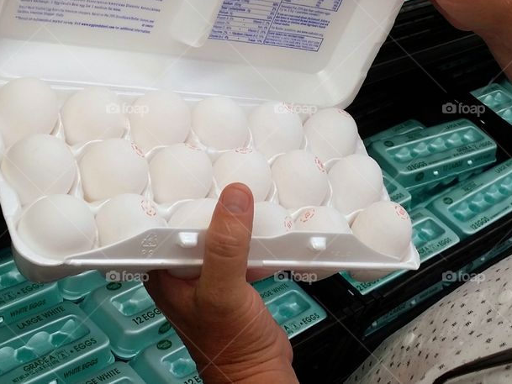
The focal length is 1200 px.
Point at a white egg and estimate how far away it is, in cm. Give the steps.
Pixel: (58, 226)
Opposite edges: (18, 227), (96, 227)
Size in the image = 96 - 18 = 78 px
Real size ≈ 4.9 cm
Distance = focal length × real size / size in the image = 1200 × 4.9 / 78 = 75.4 cm
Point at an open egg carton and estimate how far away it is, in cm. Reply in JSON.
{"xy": [185, 87], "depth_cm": 88.6}
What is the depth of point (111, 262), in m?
0.74
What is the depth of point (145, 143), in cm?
84.1
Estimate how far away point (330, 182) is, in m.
0.88
